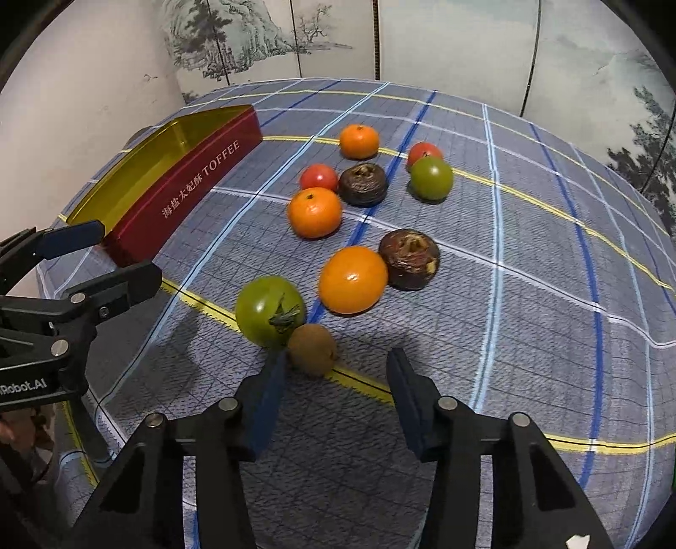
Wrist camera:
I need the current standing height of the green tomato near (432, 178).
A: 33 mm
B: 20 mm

A

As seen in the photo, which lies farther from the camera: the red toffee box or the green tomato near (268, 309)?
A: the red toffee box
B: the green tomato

A

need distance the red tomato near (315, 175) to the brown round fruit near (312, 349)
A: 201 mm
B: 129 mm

B

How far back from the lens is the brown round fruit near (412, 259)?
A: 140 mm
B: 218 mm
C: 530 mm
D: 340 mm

A

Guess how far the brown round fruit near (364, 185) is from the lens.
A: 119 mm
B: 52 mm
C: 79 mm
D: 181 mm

D

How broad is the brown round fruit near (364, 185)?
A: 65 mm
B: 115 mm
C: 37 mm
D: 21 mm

C

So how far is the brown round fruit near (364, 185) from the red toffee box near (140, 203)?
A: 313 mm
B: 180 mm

B

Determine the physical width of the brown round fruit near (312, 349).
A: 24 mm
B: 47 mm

A

